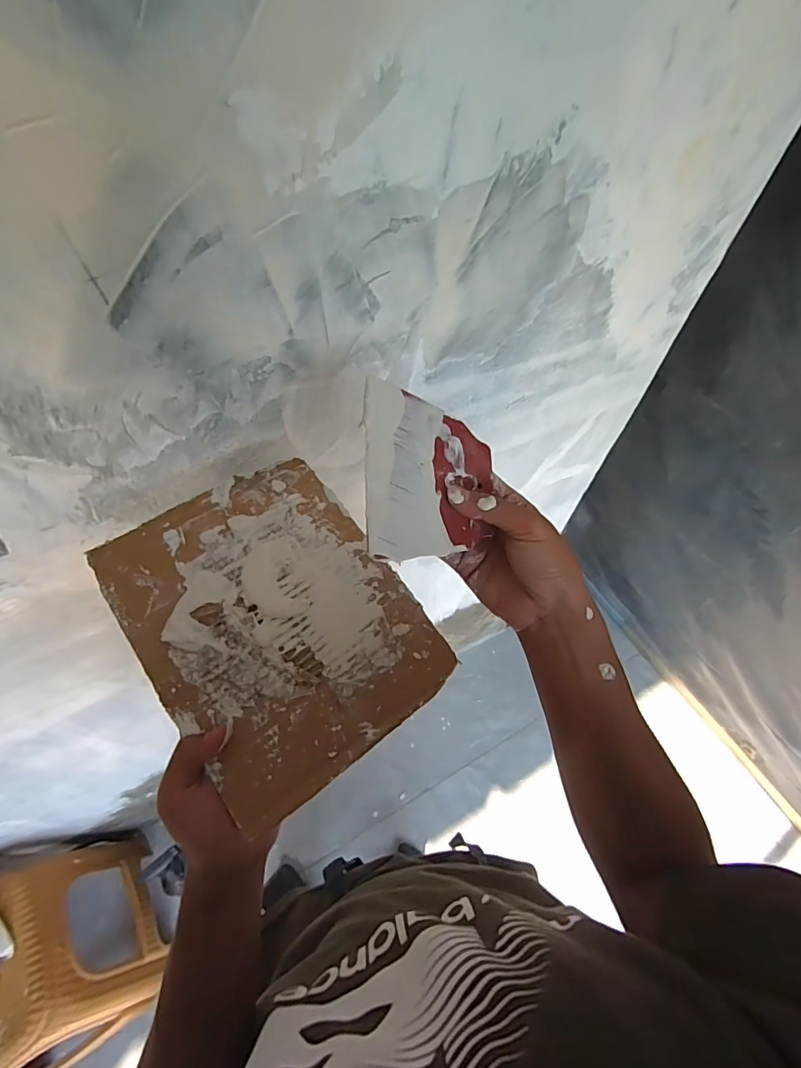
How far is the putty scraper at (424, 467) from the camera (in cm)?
32.1
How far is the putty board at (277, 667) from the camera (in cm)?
35.7
